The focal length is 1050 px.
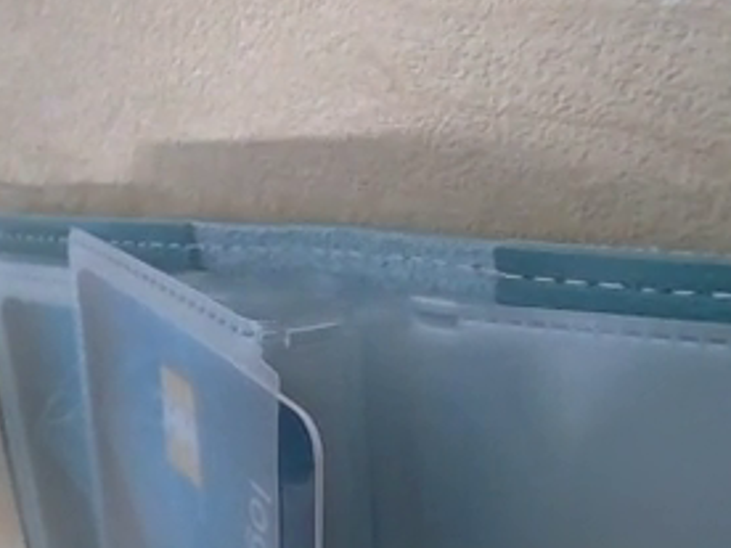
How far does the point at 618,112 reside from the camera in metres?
0.084

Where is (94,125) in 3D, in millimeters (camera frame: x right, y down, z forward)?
(-36, -19, 137)

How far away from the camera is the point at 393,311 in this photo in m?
0.101

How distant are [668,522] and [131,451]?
0.063 m

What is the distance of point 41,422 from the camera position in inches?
5.79

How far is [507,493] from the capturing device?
9.6 centimetres

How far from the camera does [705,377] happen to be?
0.263 ft

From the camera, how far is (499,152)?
0.093 m

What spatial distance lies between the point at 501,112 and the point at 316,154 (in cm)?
2.4

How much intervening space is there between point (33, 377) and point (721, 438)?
9.9cm

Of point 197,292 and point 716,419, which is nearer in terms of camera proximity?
point 716,419

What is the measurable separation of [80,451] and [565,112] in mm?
85

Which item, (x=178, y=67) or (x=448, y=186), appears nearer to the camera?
(x=448, y=186)

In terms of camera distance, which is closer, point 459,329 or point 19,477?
point 459,329

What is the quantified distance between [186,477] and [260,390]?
2.1 cm

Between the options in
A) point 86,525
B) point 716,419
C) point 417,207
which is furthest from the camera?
point 86,525

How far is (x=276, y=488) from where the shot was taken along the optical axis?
0.093 m

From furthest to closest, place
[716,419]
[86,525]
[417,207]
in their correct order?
[86,525] > [417,207] > [716,419]

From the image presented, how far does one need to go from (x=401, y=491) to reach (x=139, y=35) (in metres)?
0.062

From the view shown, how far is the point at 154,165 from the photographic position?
12.9 cm

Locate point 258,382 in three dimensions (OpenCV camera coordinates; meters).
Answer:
(-0.010, 0.010, 0.094)

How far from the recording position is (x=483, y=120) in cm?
9.3

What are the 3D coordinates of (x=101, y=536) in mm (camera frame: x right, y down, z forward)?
(-35, 35, 136)
